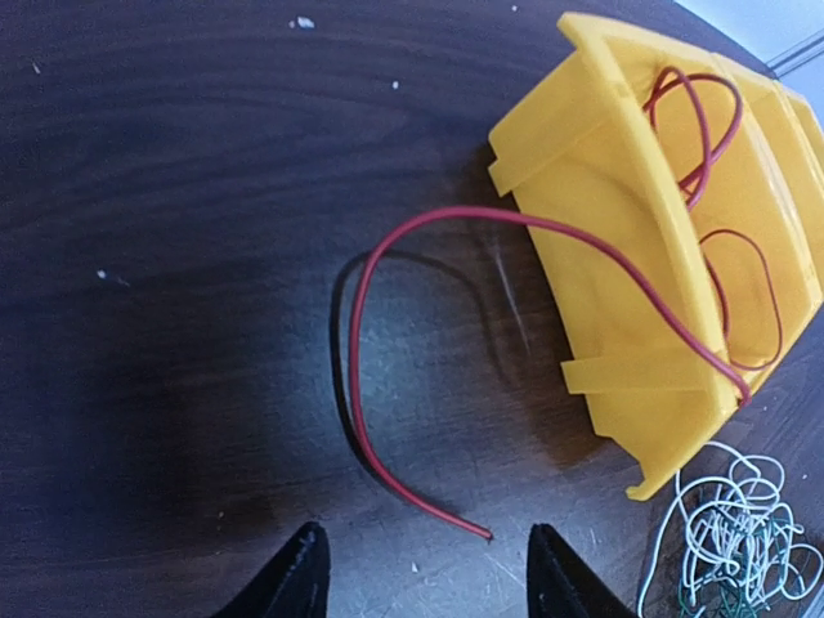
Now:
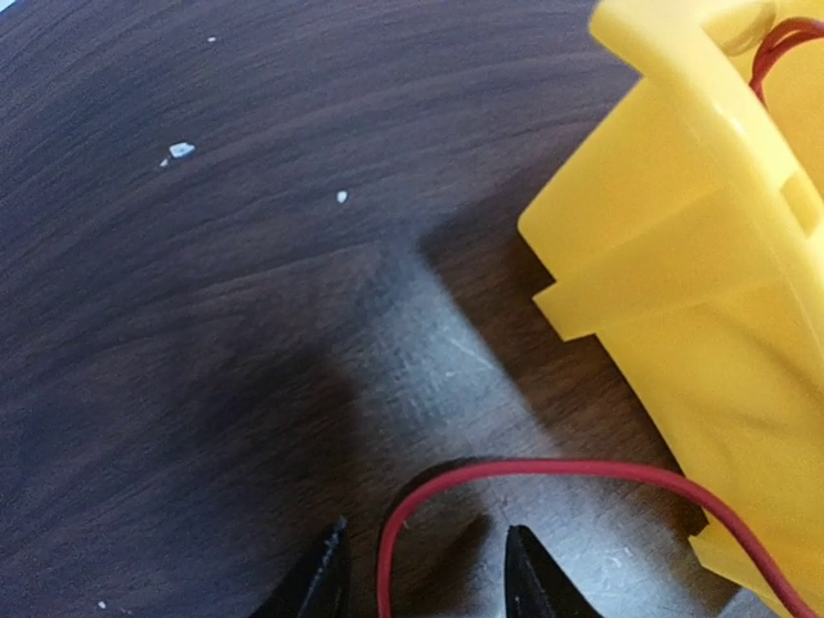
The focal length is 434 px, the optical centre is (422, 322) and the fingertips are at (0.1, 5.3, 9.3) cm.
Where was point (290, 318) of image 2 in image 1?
[344, 128]
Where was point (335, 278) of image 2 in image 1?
[378, 119]
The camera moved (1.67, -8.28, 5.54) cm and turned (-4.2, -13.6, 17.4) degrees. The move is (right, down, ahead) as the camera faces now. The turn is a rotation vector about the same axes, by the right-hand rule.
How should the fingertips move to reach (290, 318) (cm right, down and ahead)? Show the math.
In image 1: (344, 128)
Lens distortion: too large to triangulate
Depth ≈ 10.8 cm
Right of the camera = (x − centre x) × depth / focal length = (290 − 422) × 10.8 / 434 = -3.3 cm
Down from the camera = (y − centre y) × depth / focal length = (318 − 322) × 10.8 / 434 = -0.1 cm
Offset = (right, down, depth) − fingertips = (-3.3, -0.1, 10.8) − (0.1, 5.3, 9.3) = (-3.4, -5.4, 1.5) cm
Is that point where the fingertips would close? no
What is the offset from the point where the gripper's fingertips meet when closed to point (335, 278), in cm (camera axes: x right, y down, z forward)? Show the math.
In image 1: (378, 119)
Lens distortion: too large to triangulate
Depth ≈ 11.0 cm
Right of the camera = (x − centre x) × depth / focal length = (335 − 422) × 11.0 / 434 = -2.2 cm
Down from the camera = (y − centre y) × depth / focal length = (278 − 322) × 11.0 / 434 = -1.1 cm
Offset = (right, down, depth) − fingertips = (-2.2, -1.1, 11.0) − (0.1, 5.3, 9.3) = (-2.3, -6.4, 1.7) cm
Is that point where the fingertips would close? no
